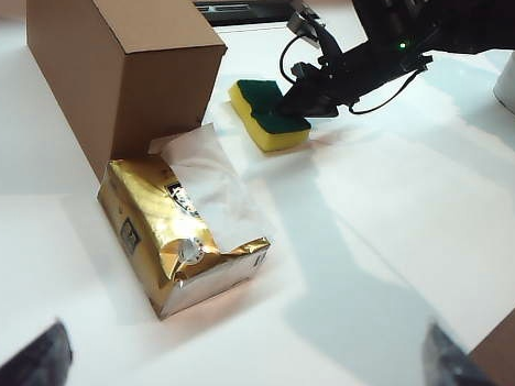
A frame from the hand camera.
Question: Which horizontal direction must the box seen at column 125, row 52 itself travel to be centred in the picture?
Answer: right

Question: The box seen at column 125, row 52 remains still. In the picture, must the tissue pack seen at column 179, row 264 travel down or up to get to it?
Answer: up

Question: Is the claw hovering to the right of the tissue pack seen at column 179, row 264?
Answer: Yes.

